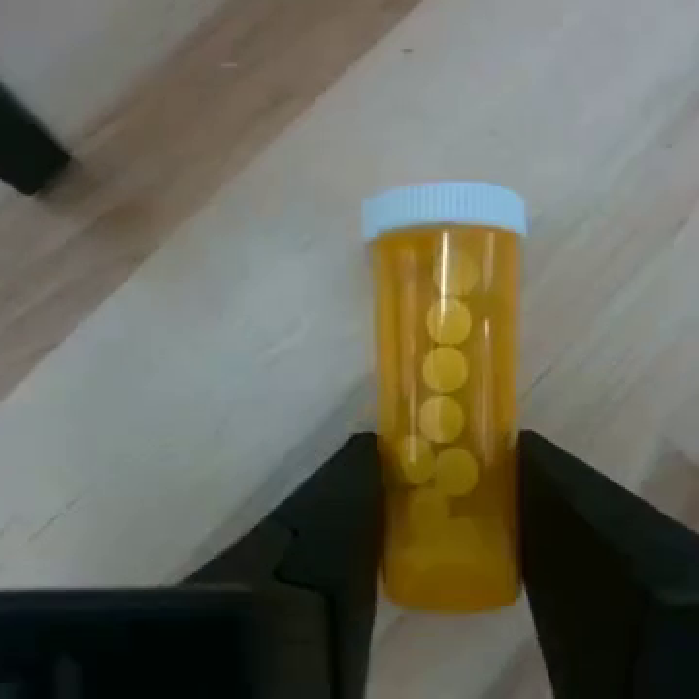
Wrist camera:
- To have my jaws aim straight at the orange medicine bottle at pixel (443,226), which way in my camera view: up or down? Reply in plain English.
- Pointing the TCP at the orange medicine bottle means moving it in the image up.
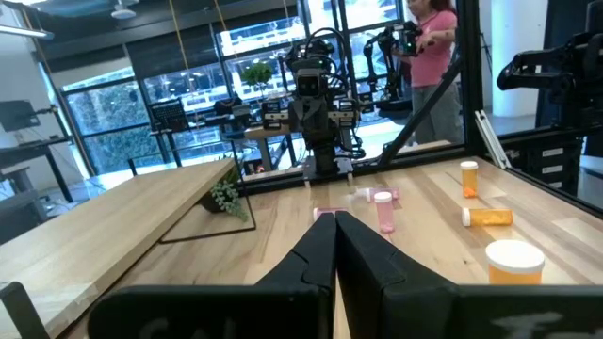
- To have my jaws aim straight at the white cap at pixel (515,257), which way in my camera view: up or down? Reply in plain English.
- Pointing the TCP at the white cap at pixel (515,257) means moving it in the image down.
